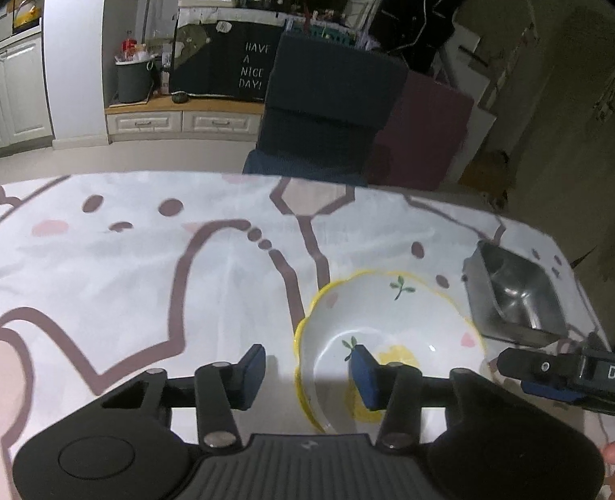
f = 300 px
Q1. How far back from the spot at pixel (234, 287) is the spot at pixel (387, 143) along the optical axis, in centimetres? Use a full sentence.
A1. The range offset of the spot at pixel (387, 143) beyond the spot at pixel (234, 287) is 142.5 cm.

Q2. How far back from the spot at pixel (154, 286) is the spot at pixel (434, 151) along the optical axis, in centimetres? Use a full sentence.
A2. The range offset of the spot at pixel (434, 151) beyond the spot at pixel (154, 286) is 158.4 cm.

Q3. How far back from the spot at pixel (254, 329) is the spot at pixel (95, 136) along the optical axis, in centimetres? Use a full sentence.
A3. The range offset of the spot at pixel (95, 136) beyond the spot at pixel (254, 329) is 129.1 cm.

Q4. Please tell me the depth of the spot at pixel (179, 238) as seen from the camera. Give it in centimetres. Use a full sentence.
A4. From the lens, the spot at pixel (179, 238) is about 24.8 cm away.

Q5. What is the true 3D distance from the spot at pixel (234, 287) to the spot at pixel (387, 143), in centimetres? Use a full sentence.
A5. Measured point to point, the spot at pixel (234, 287) and the spot at pixel (387, 143) are 165.3 cm apart.

